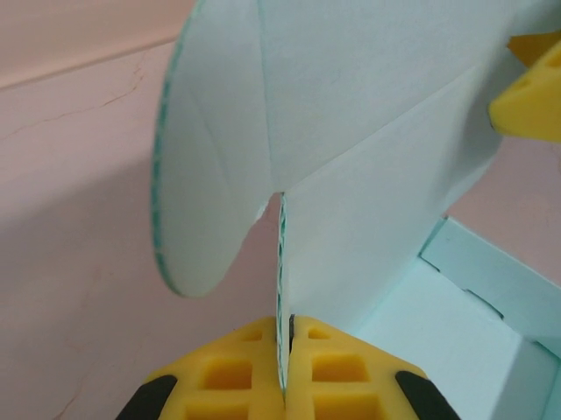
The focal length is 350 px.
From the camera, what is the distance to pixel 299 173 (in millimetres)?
79

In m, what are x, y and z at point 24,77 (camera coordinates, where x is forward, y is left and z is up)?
(0.333, 0.251, 0.129)

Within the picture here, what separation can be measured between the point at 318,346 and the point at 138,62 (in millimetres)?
378

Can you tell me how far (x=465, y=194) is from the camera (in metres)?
0.285

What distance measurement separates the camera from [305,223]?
8.9cm

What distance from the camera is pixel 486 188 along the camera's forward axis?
292mm

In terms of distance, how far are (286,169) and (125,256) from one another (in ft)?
0.587

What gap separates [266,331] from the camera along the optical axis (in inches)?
3.27

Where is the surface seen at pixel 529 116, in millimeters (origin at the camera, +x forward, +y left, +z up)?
(128, -93, 35)

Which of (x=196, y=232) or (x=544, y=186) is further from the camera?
(x=544, y=186)

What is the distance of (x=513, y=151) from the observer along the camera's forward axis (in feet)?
1.080

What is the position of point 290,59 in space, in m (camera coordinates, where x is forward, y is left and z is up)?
(0.061, -0.002, 0.027)

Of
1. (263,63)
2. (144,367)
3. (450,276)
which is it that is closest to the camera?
(263,63)

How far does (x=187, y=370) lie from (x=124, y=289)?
15.9 cm

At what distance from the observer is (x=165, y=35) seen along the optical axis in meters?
0.412

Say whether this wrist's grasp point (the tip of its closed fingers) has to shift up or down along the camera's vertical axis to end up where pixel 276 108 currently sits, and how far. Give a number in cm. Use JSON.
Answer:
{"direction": "up", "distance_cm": 5.4}

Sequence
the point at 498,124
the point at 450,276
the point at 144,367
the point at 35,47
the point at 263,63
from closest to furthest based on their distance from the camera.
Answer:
the point at 263,63
the point at 498,124
the point at 144,367
the point at 450,276
the point at 35,47

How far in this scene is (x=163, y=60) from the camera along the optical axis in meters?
0.370

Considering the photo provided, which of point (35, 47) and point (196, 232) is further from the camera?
point (35, 47)

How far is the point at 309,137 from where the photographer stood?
0.076 metres

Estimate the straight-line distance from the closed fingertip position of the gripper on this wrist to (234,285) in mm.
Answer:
124

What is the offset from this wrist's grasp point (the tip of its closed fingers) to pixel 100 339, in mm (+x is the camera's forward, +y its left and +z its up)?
(92, 99, -36)

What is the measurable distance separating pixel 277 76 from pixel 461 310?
8.34 inches

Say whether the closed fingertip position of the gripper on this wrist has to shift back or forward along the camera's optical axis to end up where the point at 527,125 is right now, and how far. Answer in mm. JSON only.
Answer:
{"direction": "forward", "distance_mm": 37}

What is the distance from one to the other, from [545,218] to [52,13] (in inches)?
18.93

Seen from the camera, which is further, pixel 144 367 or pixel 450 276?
pixel 450 276

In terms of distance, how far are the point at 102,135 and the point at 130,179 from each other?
61 millimetres
